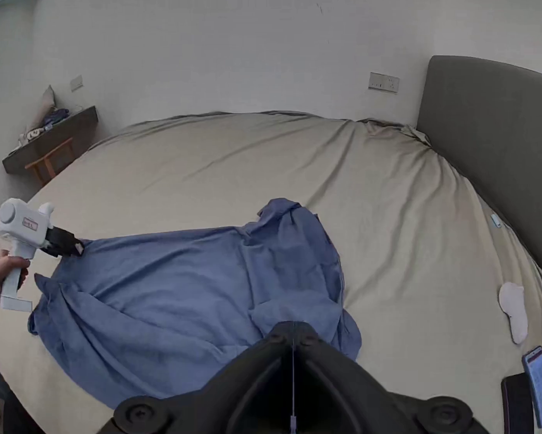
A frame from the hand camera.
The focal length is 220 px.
Question: Which is nearer in depth, point (229, 245) or point (453, 334)?
Answer: Point (453, 334) is in front.

Question: Point (337, 341) is how far from the camera?
Answer: Looks like 24.4 cm.

Question: What's the camera's distance to point (140, 119)?
Answer: The camera is 132.9 cm from point (140, 119).

Question: Which one's nearer, point (430, 274) or point (251, 136)?
Answer: Point (430, 274) is nearer.

Question: camera to point (410, 97) distance pls
Answer: Estimated at 100.8 cm.

Question: Can you measure point (337, 341) to point (229, 245)?
Answer: That's roughly 24.9 cm.

